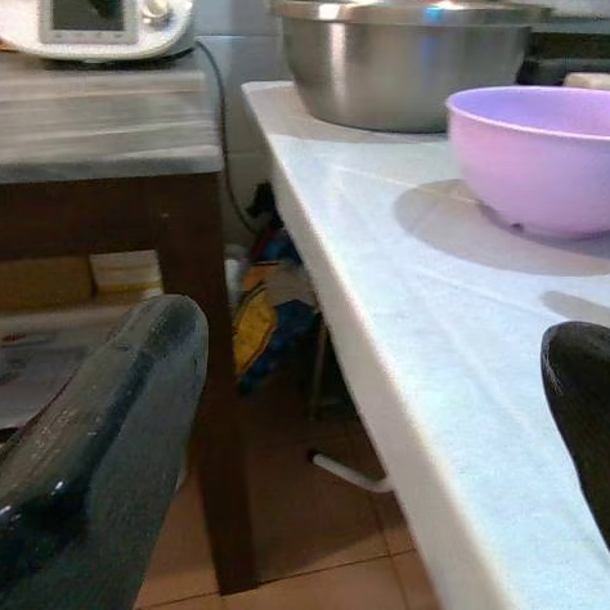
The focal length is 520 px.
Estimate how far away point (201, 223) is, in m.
0.458
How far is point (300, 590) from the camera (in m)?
0.844
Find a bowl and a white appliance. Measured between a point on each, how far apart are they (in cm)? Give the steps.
Bowl: pixel (376, 63), depth ≈ 44.4 cm
White appliance: pixel (53, 25), depth ≈ 68.1 cm
Offset in the image plane ≈ 43.7 cm
Depth offset = 68.1 - 44.4 = 23.7 cm
Distance = sqrt(offset in the image plane^2 + depth offset^2) = sqrt(43.7^2 + 23.7^2) = 49.7 cm
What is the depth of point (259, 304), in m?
0.835
